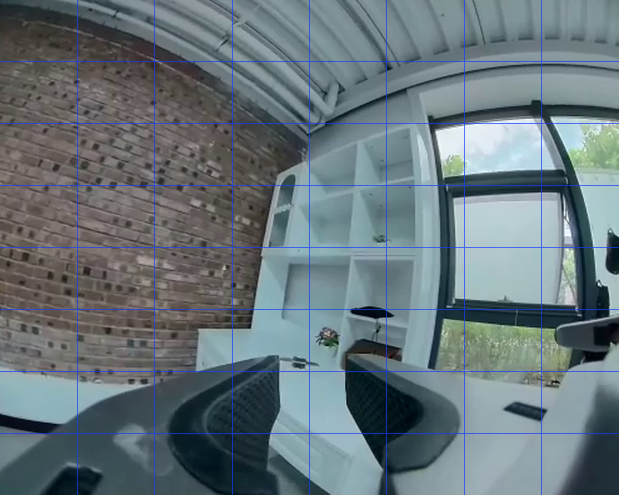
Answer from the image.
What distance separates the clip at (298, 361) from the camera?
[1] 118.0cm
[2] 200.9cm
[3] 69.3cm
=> 3
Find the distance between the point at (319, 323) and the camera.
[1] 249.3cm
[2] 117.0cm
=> 2
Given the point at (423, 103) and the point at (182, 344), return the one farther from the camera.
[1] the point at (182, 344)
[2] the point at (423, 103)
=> 2
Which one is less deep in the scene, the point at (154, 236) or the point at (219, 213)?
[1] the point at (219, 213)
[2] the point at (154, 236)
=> 2
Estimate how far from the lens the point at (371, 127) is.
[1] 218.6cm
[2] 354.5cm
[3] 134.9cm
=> 3
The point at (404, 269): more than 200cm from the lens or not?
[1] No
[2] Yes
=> 1
